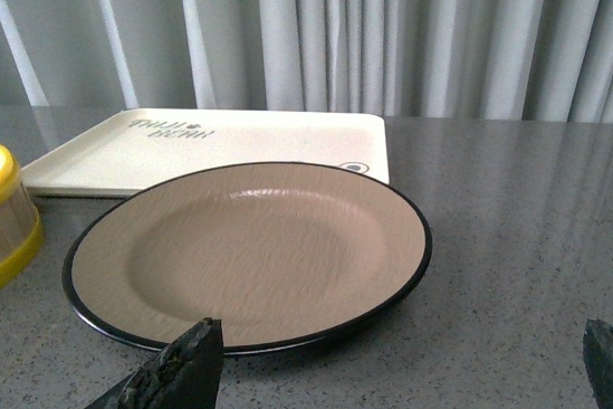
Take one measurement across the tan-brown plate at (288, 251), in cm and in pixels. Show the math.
True span ≈ 21.2 cm
Opposite edges: (67, 258), (429, 258)
Span in pixels = 429 - 67 = 362 px
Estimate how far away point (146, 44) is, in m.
0.667
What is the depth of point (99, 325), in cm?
20.8
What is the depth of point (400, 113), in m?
0.717
